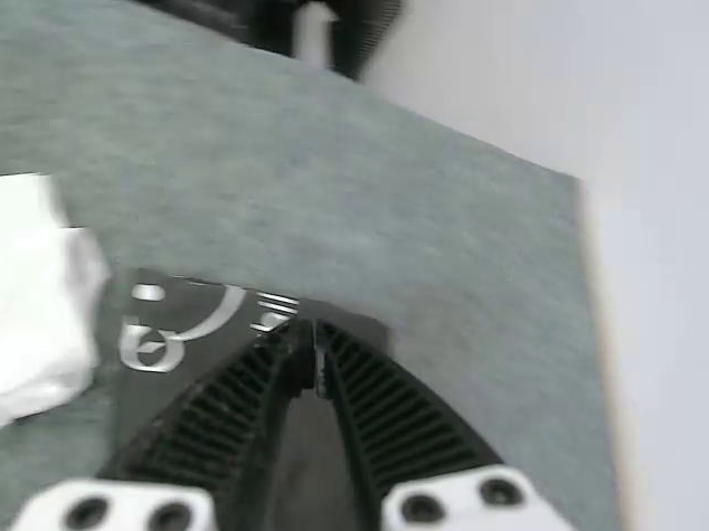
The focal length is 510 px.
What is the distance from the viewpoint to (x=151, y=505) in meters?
0.07

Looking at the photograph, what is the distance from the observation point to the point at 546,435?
43.2 centimetres

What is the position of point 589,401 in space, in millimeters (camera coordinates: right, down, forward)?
(212, 123, 464)

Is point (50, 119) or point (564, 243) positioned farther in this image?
point (564, 243)

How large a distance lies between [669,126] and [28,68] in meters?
0.54

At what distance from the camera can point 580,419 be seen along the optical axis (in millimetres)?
454

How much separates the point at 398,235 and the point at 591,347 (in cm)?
22.1

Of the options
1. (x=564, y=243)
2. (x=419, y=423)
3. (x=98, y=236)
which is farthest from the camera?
(x=564, y=243)

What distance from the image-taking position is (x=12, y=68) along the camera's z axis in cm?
32.4

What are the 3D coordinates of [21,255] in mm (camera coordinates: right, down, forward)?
(-195, -6, 296)

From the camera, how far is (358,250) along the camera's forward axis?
40.1 centimetres

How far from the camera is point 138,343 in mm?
295

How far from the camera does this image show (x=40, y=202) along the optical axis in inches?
12.16

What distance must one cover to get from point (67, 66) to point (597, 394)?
50.3cm

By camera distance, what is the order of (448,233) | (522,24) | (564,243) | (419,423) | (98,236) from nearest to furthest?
(419,423) → (98,236) → (448,233) → (564,243) → (522,24)

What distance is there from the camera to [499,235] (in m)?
0.47

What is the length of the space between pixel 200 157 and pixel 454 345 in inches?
9.68

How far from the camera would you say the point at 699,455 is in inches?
16.18

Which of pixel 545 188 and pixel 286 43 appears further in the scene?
pixel 286 43

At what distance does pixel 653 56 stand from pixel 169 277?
0.52m

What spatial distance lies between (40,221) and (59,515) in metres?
0.29

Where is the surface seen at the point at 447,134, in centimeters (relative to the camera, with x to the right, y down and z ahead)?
(8.9, -12.4, 48.3)

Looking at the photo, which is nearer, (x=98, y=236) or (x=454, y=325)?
(x=98, y=236)
